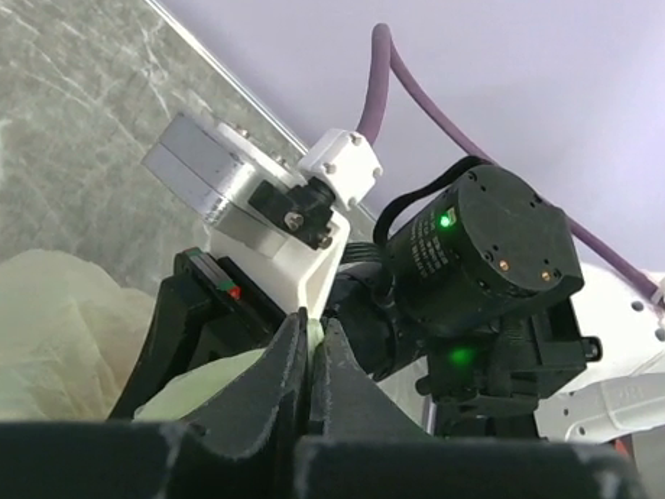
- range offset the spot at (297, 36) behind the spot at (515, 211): 436 mm
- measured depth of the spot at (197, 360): 205 mm
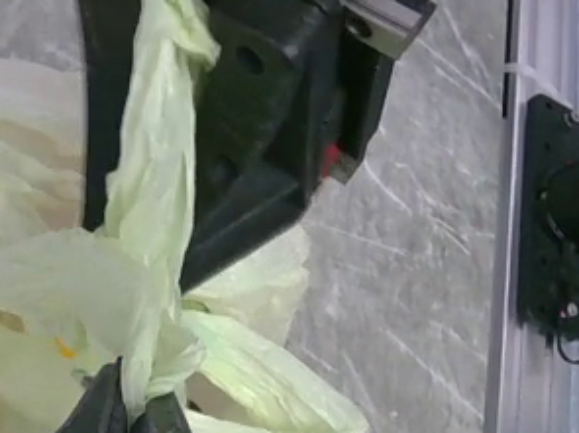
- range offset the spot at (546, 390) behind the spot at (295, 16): 416 mm
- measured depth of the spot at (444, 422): 513 mm
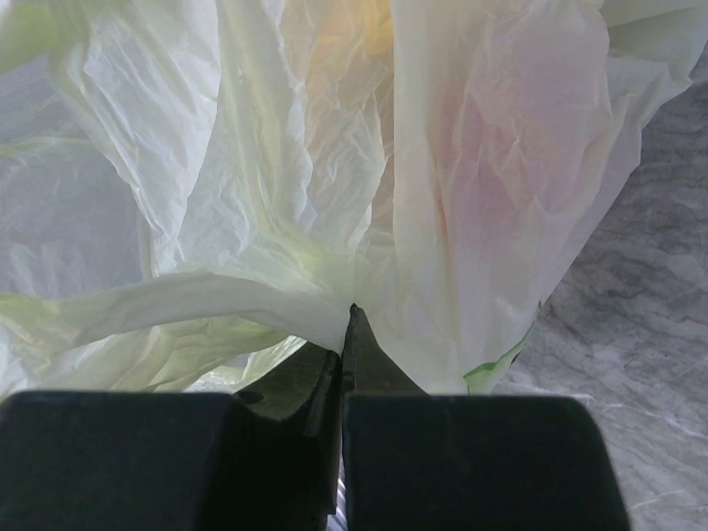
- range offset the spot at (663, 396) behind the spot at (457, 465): 174 mm
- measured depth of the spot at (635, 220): 192 mm
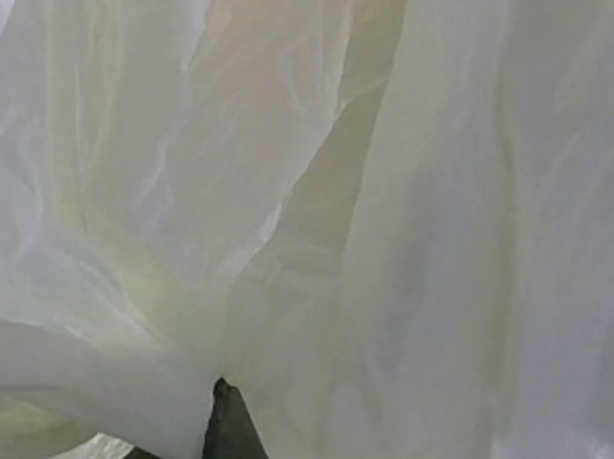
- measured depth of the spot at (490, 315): 210 mm
